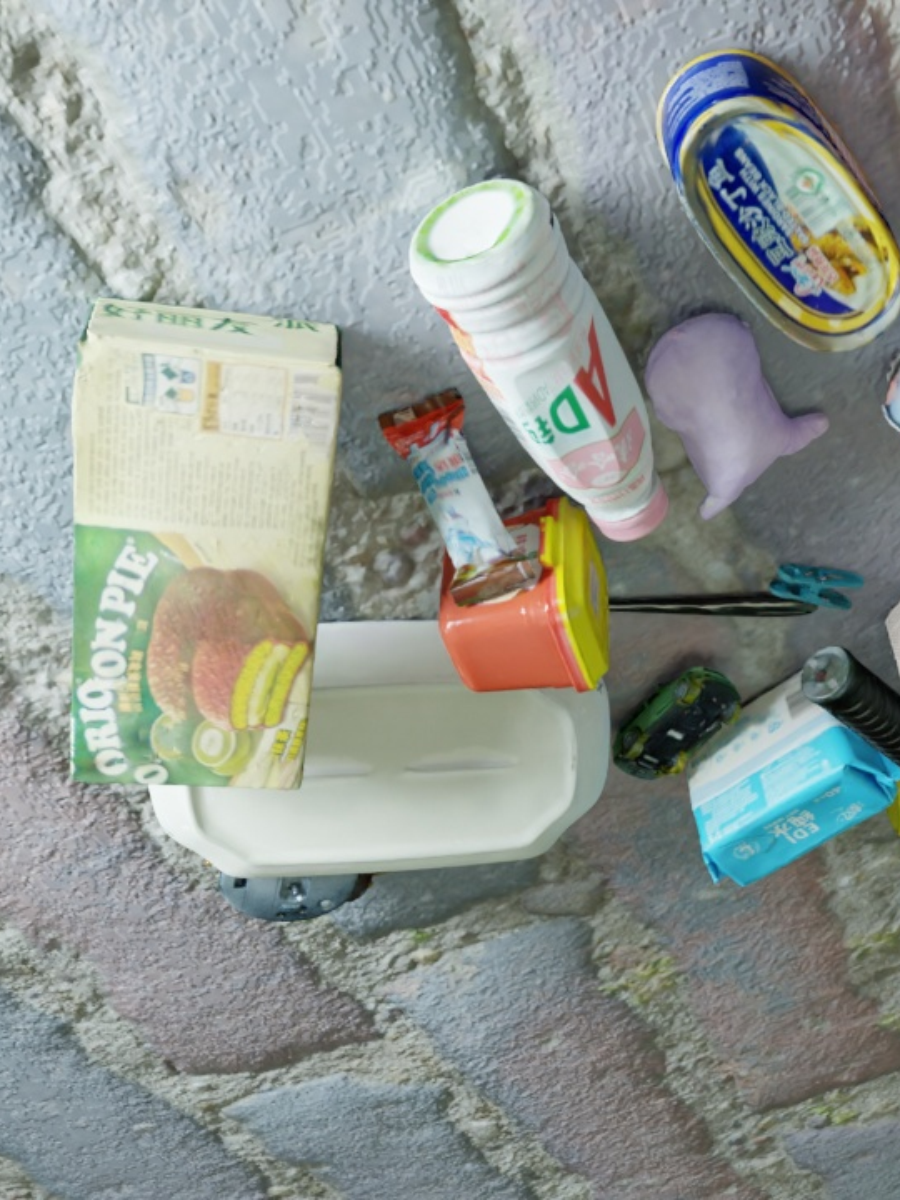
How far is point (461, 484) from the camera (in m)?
0.752
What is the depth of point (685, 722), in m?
0.912
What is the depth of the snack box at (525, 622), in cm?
80.8
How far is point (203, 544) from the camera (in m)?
0.709
